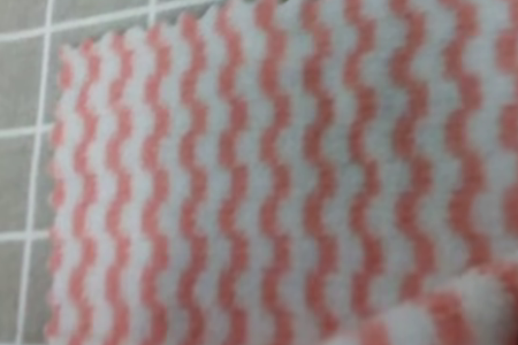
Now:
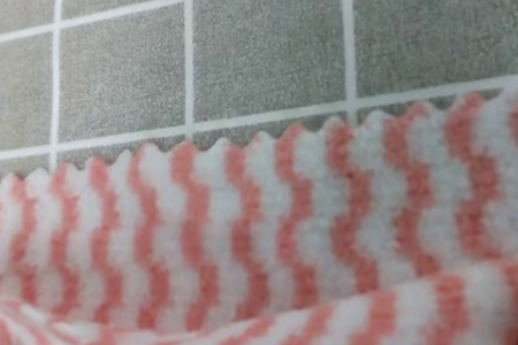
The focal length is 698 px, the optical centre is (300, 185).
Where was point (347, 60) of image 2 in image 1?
out of view
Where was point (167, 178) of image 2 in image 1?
[248, 31]
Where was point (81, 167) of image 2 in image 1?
[172, 27]
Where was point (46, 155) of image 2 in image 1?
[141, 21]
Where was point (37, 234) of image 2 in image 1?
[131, 85]
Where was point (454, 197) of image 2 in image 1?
[499, 27]
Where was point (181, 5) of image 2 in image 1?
out of view
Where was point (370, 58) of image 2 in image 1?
out of view
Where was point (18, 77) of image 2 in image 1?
out of view
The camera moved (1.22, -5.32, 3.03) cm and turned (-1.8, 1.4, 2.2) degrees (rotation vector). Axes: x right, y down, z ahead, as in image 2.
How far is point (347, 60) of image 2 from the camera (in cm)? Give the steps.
In image 1: out of view, so can't triangulate
Depth ≈ 17.3 cm
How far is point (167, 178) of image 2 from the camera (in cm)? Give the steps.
In image 1: (248, 31)
Lens distortion: small
With the camera's turn undone = (248, 31) rotated by (1.8, -1.4, -2.2) degrees = (224, 10)
Parallax in y = 10 - 178 = -168 px
Pixels from centre = 10 - 185 = -175 px
Depth = (focal length × move down - pixels from centre × move ahead) / parallax = (698 × (-5.32) - (-175) × 3.03) / (-168) = (-3713.36 - (-530.25)) / (-168) = -3183.11 / (-168) = 18.9 cm
